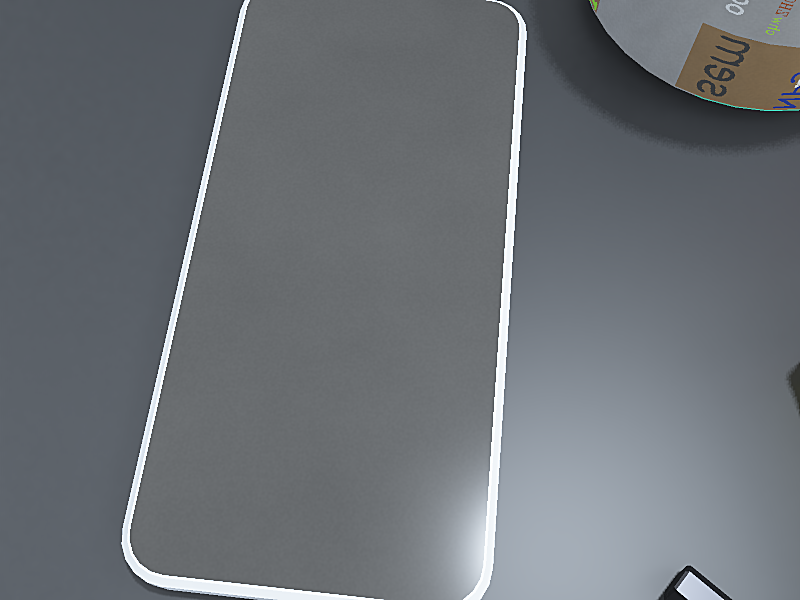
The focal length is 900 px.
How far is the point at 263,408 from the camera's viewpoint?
0.187 meters

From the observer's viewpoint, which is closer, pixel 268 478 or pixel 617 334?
pixel 268 478

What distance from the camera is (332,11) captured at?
0.229 meters

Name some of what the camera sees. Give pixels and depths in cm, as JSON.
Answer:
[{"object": "phone", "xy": [341, 312], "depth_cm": 19.6}]

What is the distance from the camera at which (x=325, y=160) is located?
0.211m

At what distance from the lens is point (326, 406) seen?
18.7 centimetres

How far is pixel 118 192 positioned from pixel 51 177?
0.017m

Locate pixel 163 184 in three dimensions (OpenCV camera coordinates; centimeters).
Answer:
(-5.7, -2.8, 21.8)

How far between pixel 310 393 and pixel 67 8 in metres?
0.131

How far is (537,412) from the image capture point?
0.640 feet

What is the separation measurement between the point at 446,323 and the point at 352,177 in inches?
1.66

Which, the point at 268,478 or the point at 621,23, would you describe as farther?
the point at 621,23

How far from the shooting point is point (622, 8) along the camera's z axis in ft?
0.717

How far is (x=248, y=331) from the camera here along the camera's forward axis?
194 mm

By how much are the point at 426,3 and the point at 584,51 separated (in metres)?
0.043

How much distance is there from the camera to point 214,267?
20.0 cm

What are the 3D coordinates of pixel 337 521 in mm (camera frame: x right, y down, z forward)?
(-12, 44, 178)
